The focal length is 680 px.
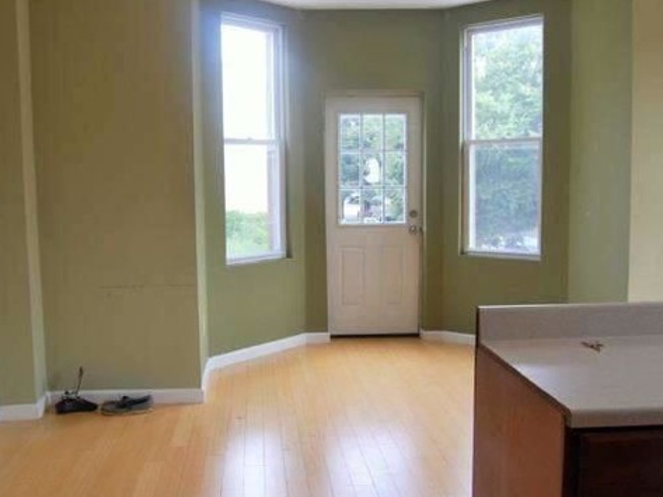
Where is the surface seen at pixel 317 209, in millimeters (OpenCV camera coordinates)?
(-117, -319, 5503)

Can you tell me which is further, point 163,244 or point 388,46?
point 388,46

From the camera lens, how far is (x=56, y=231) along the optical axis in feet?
12.4

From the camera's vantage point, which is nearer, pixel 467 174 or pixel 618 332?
pixel 618 332

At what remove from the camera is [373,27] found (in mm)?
5431

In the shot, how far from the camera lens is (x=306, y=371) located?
4.69m

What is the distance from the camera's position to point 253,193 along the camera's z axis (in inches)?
201

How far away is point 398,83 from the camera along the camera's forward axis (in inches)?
216

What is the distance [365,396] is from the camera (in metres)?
4.14

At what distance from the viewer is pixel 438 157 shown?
5587 millimetres

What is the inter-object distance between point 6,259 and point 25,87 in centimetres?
94

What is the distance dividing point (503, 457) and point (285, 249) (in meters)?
3.80

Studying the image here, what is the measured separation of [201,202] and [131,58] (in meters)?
1.01

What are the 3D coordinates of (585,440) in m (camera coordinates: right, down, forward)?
(0.48, 0.37, 1.32)

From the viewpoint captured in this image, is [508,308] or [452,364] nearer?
[508,308]

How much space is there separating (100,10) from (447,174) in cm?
297

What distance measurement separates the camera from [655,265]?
13.9 ft

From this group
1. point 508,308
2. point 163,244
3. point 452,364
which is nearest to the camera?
point 508,308

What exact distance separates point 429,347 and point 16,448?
3197 millimetres

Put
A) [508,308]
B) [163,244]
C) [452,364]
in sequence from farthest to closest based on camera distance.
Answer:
[452,364]
[163,244]
[508,308]

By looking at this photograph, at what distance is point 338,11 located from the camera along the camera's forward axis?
5.37m

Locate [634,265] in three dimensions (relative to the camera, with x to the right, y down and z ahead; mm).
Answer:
(1814, 102, 4199)

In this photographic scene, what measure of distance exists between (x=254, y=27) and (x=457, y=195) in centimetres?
206
